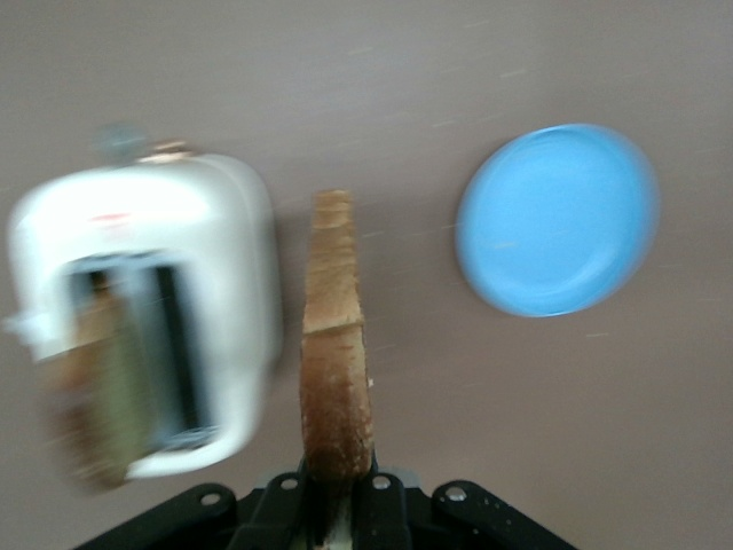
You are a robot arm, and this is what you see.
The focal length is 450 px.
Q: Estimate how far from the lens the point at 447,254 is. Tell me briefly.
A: It's 475 mm away.
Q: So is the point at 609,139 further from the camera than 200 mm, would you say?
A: Yep.
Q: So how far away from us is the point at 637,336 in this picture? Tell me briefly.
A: Somewhere near 538 mm.
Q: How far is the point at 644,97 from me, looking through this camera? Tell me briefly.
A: The depth is 453 mm.
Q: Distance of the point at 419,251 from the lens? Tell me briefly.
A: Estimated at 470 mm.
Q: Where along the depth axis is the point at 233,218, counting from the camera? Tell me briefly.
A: The camera is 313 mm from the point at 233,218.
